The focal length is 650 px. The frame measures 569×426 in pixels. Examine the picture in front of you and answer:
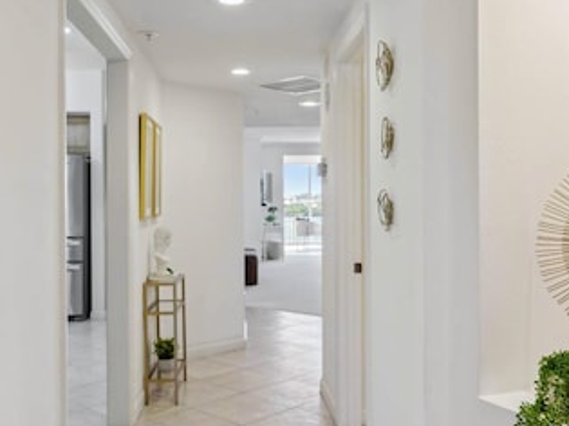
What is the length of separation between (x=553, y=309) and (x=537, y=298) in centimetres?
6

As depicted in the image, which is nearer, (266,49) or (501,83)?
(501,83)

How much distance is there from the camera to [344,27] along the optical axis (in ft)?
11.3

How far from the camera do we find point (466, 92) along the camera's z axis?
1851 mm

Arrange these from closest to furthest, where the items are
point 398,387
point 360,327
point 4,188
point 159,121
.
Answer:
point 4,188 < point 398,387 < point 360,327 < point 159,121

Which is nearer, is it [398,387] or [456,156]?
[456,156]

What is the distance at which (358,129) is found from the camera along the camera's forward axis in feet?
12.4

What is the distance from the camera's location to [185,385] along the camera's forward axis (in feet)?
15.0

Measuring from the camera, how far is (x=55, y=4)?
2.17m

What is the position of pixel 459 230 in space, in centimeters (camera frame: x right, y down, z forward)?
(49, 5, 188)

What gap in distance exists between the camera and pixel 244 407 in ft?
13.4

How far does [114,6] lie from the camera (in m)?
3.09

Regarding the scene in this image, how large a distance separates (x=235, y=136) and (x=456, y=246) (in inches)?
158

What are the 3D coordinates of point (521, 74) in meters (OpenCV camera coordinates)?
(0.66, -0.39, 1.87)

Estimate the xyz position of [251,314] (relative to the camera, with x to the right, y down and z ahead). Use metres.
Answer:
(-0.38, 1.16, 7.44)

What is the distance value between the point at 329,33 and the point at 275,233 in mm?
10655

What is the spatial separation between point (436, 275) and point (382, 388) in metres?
0.80

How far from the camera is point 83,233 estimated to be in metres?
6.78

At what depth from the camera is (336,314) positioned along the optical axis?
384 cm

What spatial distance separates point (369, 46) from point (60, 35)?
1.26m

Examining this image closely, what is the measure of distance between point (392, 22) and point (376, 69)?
0.24 meters

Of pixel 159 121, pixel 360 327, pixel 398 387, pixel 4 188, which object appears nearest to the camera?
pixel 4 188

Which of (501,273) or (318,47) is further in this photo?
(318,47)
